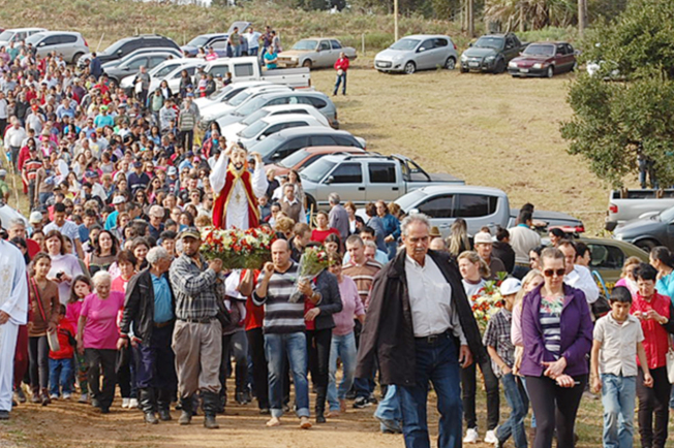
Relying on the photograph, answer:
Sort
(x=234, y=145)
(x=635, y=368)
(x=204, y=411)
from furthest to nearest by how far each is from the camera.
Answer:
(x=234, y=145), (x=204, y=411), (x=635, y=368)

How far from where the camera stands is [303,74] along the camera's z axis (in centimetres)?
4603

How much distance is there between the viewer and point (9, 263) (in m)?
12.1

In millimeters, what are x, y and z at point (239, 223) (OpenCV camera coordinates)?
(-1277, -7, 16732)

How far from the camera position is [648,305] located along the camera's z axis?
11474 mm

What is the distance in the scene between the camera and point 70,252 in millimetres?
14753

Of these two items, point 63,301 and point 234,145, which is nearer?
point 63,301

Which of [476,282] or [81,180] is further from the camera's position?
[81,180]

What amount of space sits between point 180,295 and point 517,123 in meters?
30.6

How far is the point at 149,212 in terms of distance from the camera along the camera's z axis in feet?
64.4

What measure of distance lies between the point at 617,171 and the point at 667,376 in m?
18.8

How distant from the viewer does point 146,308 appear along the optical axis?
1288 centimetres

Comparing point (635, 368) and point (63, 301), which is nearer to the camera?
point (635, 368)

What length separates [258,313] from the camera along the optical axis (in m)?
13.6

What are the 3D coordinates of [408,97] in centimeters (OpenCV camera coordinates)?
(261, -460, 4653)

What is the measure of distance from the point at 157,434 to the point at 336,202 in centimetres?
900

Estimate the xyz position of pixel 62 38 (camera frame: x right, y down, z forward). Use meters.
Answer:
(-11.14, -7.53, 51.95)

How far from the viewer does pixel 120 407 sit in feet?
45.5

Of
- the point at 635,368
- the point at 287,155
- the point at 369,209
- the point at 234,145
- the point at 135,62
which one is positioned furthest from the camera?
the point at 135,62

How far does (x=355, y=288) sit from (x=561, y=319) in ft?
16.9

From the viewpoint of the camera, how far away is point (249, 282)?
43.8 feet

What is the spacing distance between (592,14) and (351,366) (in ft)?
166

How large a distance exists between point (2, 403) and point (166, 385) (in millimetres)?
1723
